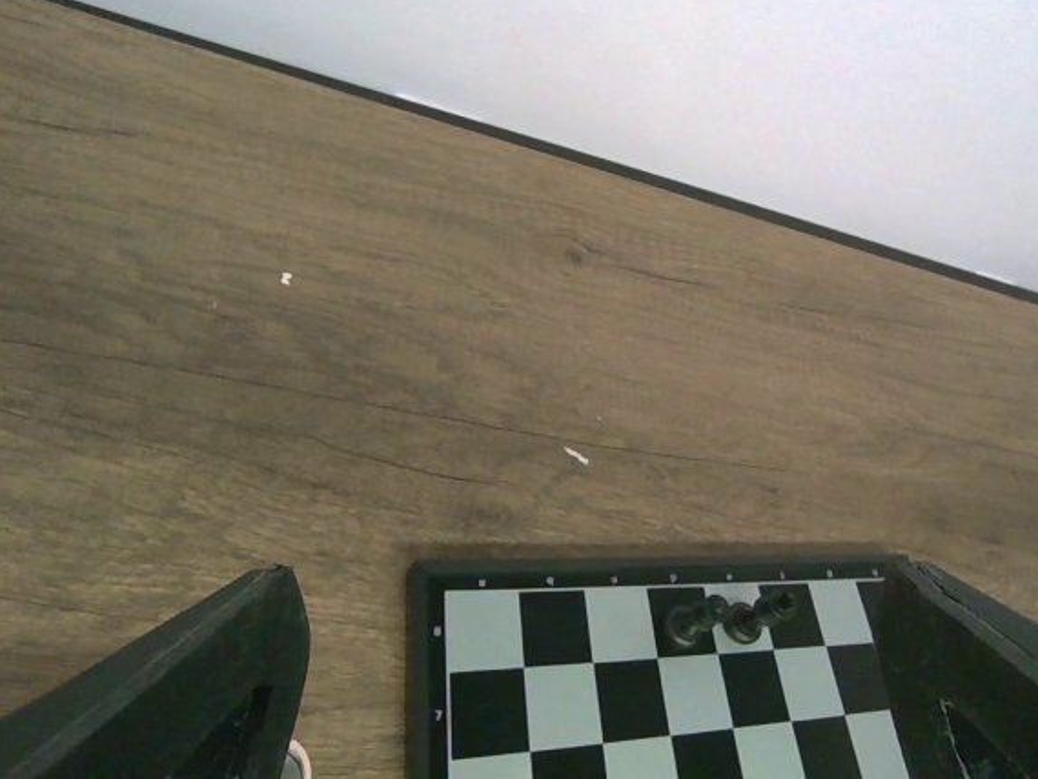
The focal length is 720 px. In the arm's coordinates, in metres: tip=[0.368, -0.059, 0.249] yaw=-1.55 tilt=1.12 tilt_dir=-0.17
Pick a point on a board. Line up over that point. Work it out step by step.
Board: pixel (550, 674)
Spot straight below the gripper: below the picture
Offset right in the picture ≈ 0.065 m
Offset up in the picture ≈ 0.042 m
Picture right, in the arm's axes = (cos(yaw), sin(yaw)) = (cos(-1.55), sin(-1.55)) = (0.021, -1.000)
Picture up, in the arm's axes = (-sin(yaw), cos(yaw)) = (1.000, 0.021)
Move = offset right * picture right + offset up * picture up = 0.065 * (0.021, -1.000) + 0.042 * (1.000, 0.021) = (0.043, -0.064) m
Target = tip + move = (0.368, -0.059) + (0.043, -0.064) = (0.411, -0.123) m
Length of the move = sqrt(0.043^2 + (-0.064)^2) = 0.077 m
Lined up before moving (within 0.02 m)? 0.077 >= 0.02, so no
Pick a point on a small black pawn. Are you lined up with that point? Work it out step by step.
Small black pawn: pixel (687, 619)
Spot straight below the gripper: below the picture
Offset right in the picture ≈ 0.127 m
Offset up in the picture ≈ 0.067 m
Picture right, in the arm's axes = (cos(yaw), sin(yaw)) = (cos(-1.55), sin(-1.55)) = (0.021, -1.000)
Picture up, in the arm's axes = (-sin(yaw), cos(yaw)) = (1.000, 0.021)
Move = offset right * picture right + offset up * picture up = 0.127 * (0.021, -1.000) + 0.067 * (1.000, 0.021) = (0.070, -0.126) m
Target = tip + move = (0.368, -0.059) + (0.070, -0.126) = (0.438, -0.185) m
Length of the move = sqrt(0.070^2 + (-0.126)^2) = 0.144 m
Lined up (within 0.02 m)? 0.144 >= 0.02, so no
